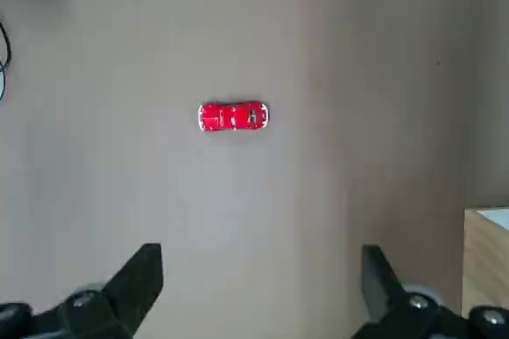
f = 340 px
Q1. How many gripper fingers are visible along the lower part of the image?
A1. Two gripper fingers are visible.

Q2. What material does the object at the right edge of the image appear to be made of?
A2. It appears to be made of light-colored wood.

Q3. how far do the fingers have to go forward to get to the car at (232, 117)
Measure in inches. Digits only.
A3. 16.4

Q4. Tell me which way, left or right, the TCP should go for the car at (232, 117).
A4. left

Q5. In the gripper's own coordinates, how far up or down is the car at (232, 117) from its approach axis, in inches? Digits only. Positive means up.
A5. +1.4

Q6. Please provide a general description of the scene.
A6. A red toy car rests on a plain, greyish-beige surface, with two black gripper fingers extending into view from below. Part of a light wooden object is visible at the lower right, and a dark, curved, cable-like item appears at the upper left edge.

